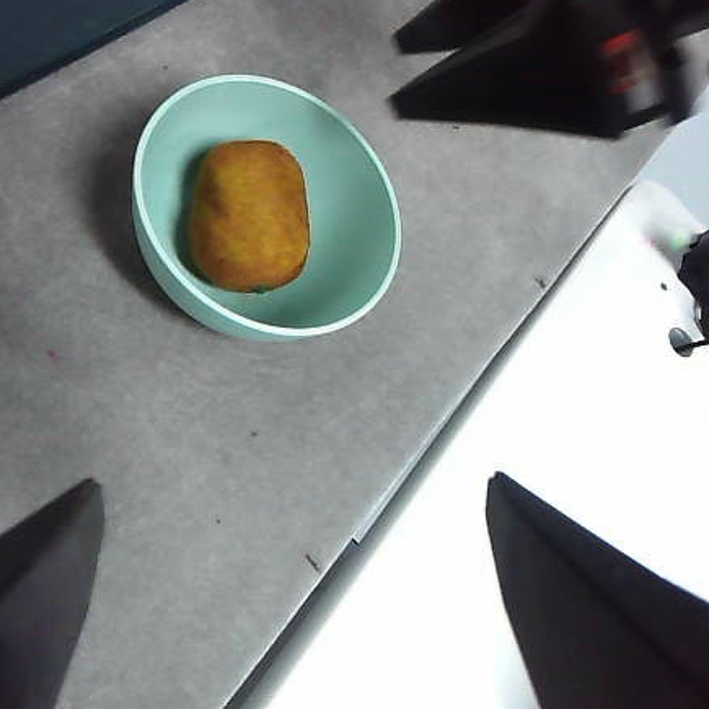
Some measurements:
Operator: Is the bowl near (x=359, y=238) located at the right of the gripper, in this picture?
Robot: Yes
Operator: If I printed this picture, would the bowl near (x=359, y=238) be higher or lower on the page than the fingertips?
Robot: The bowl near (x=359, y=238) is higher in the picture.
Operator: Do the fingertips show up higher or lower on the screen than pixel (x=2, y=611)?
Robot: The fingertips are higher in the photo.
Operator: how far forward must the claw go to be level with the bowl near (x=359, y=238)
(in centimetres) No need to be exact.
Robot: Something like 23 centimetres.
